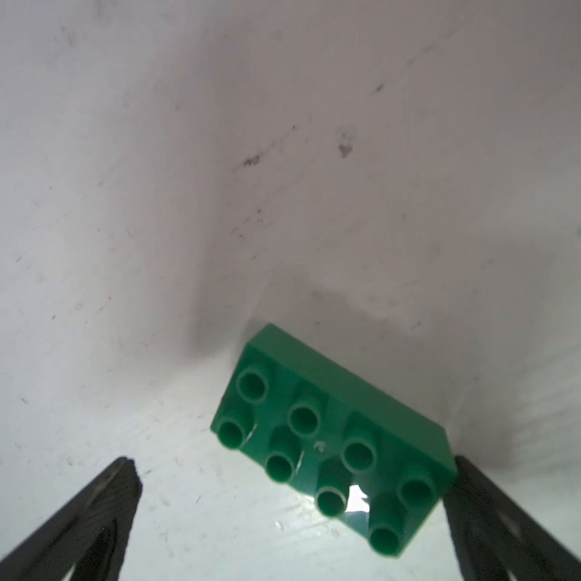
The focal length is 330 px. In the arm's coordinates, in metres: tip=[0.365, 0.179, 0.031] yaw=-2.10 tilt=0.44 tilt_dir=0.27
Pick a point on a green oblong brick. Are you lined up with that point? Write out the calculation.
Green oblong brick: at (331, 449)
Spot straight below the gripper: (292, 474)
Gap right in the picture ≈ 0.010 m
Gap up in the picture ≈ 0.008 m
Picture right, in the arm's axes = (cos(yaw), sin(yaw)) = (cos(-2.10), sin(-2.10)) = (-0.505, -0.863)
Picture up, in the arm's axes = (-sin(yaw), cos(yaw)) = (0.863, -0.505)
Move = gap right × picture right + gap up × picture up = 0.010 × (-0.505, -0.863) + 0.008 × (0.863, -0.505) = (0.002, -0.013) m
Target = tip + move = (0.365, 0.179) + (0.002, -0.013) = (0.367, 0.166) m
Distance to move = √(0.002² + (-0.013)²) = 0.013 m
Lined up (within 0.02 m)? 0.013 < 0.02, so yes
